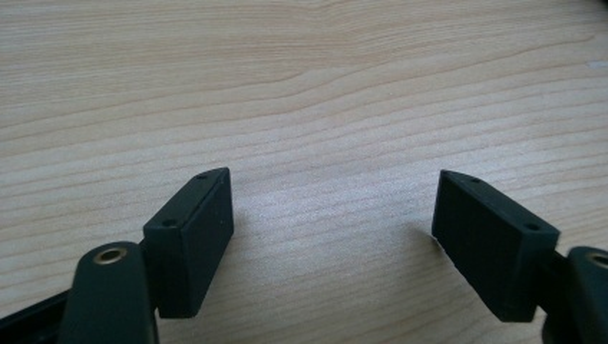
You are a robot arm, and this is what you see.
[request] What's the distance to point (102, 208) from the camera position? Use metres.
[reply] Maybe 0.111 m.
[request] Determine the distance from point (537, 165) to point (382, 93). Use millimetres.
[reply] About 69 mm.
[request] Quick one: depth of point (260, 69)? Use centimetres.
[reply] Depth: 14.6 cm.
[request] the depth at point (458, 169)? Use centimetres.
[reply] Maybe 12.3 cm.
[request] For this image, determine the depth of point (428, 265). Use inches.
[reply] 4.1 in or so.
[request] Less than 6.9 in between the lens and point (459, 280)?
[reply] yes
